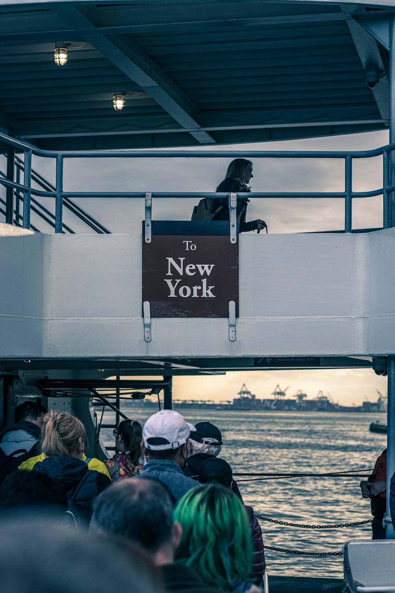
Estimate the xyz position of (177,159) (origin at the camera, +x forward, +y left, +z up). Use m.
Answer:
(7.57, 0.21, 1.48)

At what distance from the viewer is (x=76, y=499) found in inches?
163

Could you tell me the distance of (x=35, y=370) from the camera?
9.46 metres

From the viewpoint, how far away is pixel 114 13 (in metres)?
7.93

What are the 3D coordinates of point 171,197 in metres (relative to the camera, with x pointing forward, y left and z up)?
(6.93, 0.26, 0.97)

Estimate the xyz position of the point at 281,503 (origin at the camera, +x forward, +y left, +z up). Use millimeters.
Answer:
(45438, -5393, -13323)

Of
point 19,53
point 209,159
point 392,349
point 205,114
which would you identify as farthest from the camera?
point 205,114

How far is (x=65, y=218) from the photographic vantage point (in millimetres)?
11609

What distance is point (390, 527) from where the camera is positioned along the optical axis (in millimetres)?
6371

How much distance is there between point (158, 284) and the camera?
22.0 ft

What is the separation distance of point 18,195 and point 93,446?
5840mm

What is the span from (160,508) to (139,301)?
15.7ft

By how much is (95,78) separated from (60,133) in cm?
176

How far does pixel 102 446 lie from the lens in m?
14.9

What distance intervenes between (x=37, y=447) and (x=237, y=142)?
7534 millimetres

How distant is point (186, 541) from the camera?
2.46 meters

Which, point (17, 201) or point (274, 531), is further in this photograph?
point (274, 531)

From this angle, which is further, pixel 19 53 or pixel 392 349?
pixel 19 53

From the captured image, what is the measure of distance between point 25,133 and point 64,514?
9.53 meters

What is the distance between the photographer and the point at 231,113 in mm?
11039

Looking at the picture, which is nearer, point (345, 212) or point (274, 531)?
point (345, 212)

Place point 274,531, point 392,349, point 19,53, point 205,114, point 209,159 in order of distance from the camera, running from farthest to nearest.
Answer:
point 274,531 → point 205,114 → point 19,53 → point 209,159 → point 392,349

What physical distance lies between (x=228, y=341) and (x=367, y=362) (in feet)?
10.6
